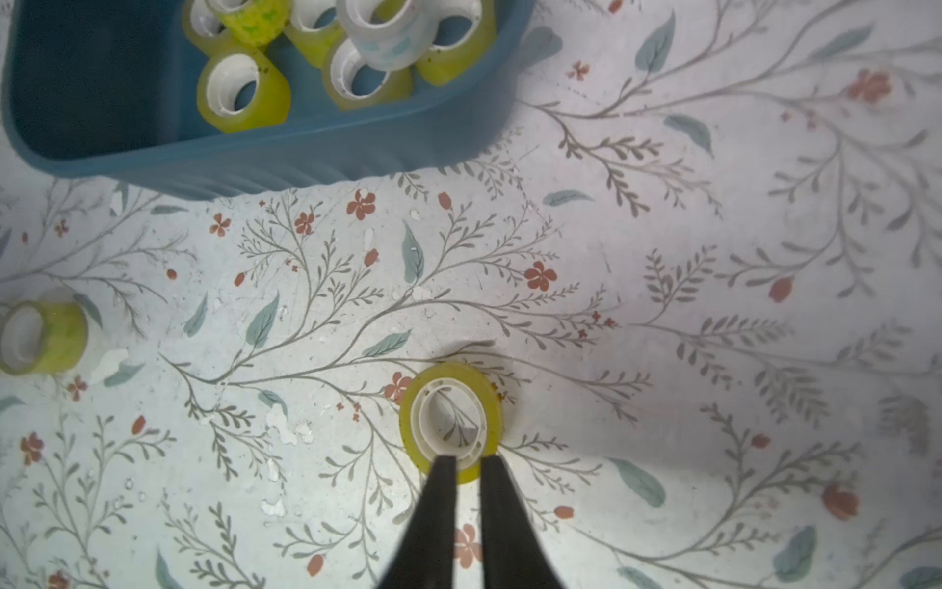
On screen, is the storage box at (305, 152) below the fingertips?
no
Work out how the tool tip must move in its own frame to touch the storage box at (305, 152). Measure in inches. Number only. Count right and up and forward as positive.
(-2.7, 2.9, 3.3)
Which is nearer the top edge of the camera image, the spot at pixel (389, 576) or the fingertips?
the fingertips
